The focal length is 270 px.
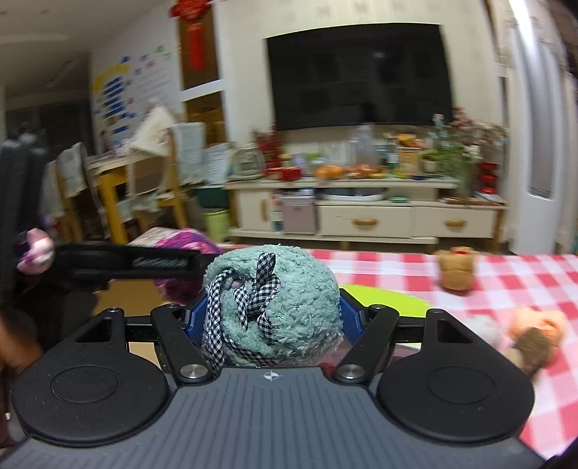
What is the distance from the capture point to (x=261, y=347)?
3.80 inches

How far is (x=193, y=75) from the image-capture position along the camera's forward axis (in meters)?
1.77

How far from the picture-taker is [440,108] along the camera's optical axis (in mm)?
1210

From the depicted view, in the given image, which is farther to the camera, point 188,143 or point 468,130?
point 188,143

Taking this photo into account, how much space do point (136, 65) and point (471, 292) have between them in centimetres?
296.4

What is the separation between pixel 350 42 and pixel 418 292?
60.18 inches

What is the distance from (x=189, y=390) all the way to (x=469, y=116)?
1753mm

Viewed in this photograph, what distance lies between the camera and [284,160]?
162.6 cm

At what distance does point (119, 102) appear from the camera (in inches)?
88.62

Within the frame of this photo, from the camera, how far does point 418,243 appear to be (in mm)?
1337

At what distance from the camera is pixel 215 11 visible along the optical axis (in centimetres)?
150.2

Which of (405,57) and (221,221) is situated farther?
(221,221)

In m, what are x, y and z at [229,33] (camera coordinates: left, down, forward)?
(0.372, -1.467, 1.556)

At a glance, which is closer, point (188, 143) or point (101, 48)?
point (188, 143)

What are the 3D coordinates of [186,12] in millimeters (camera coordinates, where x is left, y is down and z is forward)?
(749, -1770, 1518)

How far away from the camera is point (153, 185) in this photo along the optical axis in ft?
5.60

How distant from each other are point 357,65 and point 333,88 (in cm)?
21.1

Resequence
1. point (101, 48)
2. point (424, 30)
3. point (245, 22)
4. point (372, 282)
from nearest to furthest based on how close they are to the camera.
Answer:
1. point (372, 282)
2. point (424, 30)
3. point (245, 22)
4. point (101, 48)

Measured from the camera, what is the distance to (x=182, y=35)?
1.68m

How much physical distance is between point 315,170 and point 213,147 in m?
0.83

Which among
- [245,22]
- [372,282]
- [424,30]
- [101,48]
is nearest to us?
[372,282]

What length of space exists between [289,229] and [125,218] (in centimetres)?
117.6

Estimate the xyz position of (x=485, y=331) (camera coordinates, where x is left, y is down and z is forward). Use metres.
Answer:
(-0.274, 0.131, 0.264)
